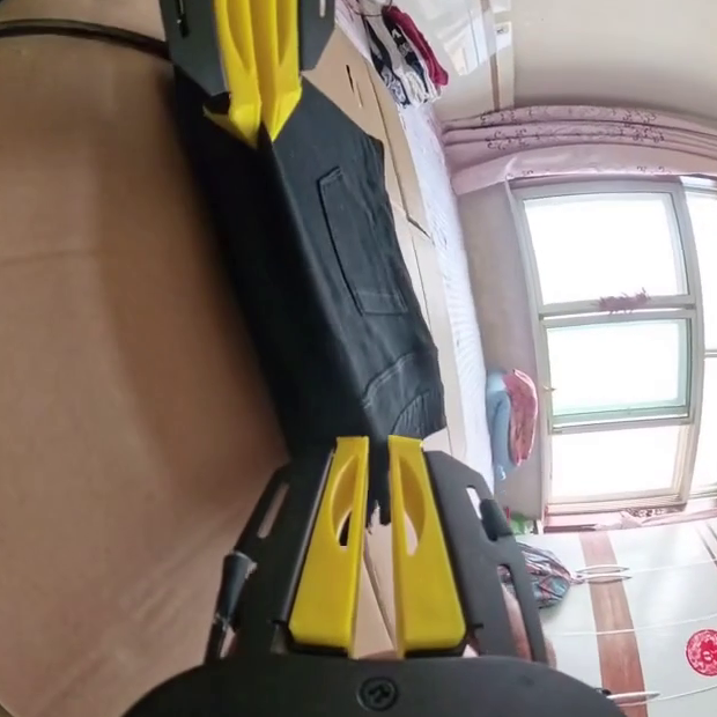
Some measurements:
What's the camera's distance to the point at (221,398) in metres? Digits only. 0.17
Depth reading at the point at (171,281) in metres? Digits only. 0.15
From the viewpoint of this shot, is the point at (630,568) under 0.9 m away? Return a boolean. False
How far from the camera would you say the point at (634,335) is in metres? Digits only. 1.97
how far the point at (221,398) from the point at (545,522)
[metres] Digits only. 2.91
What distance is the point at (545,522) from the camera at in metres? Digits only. 2.20
